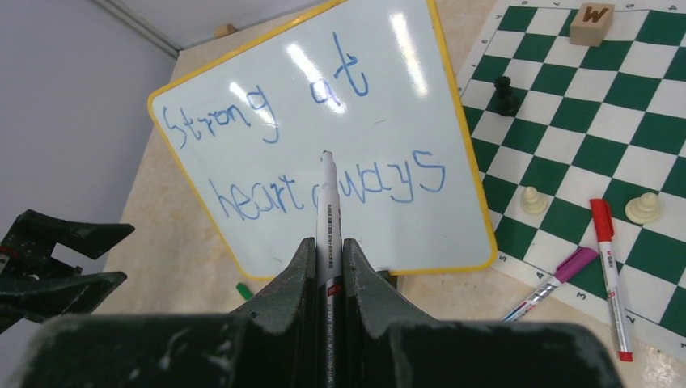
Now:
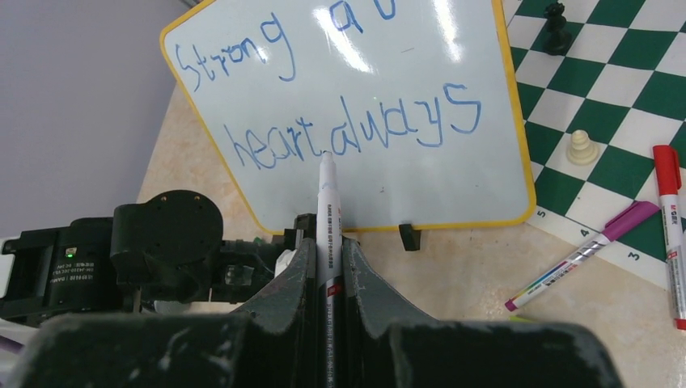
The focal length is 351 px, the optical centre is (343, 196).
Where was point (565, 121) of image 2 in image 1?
[518, 175]
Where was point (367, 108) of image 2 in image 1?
[345, 169]
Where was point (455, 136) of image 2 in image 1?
[424, 194]
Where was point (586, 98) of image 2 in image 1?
[534, 155]
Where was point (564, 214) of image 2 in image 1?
[522, 258]
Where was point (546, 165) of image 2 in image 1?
[504, 214]
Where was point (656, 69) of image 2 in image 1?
[587, 132]
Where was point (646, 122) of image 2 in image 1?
[583, 177]
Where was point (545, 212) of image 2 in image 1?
[506, 257]
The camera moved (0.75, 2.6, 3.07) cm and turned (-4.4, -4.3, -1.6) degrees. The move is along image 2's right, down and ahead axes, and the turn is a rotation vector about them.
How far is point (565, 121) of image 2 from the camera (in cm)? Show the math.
Same point in image 1: (518, 175)
Lens distortion: small
Corrected for the turn = (518, 175) rotated by (4.4, 4.3, 1.6) degrees = (555, 152)
Shift in y = 152 - 121 = 31 px
Pixels from centre = 152 - 196 = -44 px
Depth = (focal length · move down - pixels from centre · move ahead) / shift = (351 · 2.6 - (-44) · 3.07) / 31 = (912.6 - (-135.08)) / 31 = 1047.68 / 31 = 33.8 cm
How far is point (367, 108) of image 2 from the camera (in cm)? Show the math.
Same point in image 1: (345, 169)
Lens distortion: small
Corrected for the turn = (345, 169) rotated by (4.4, 4.3, 1.6) degrees = (373, 142)
Shift in y = 142 - 108 = 34 px
Pixels from centre = 142 - 196 = -54 px
Depth = (focal length · move down - pixels from centre · move ahead) / shift = (351 · 2.6 - (-54) · 3.07) / 34 = (912.6 - (-165.78)) / 34 = 1078.38 / 34 = 31.7 cm
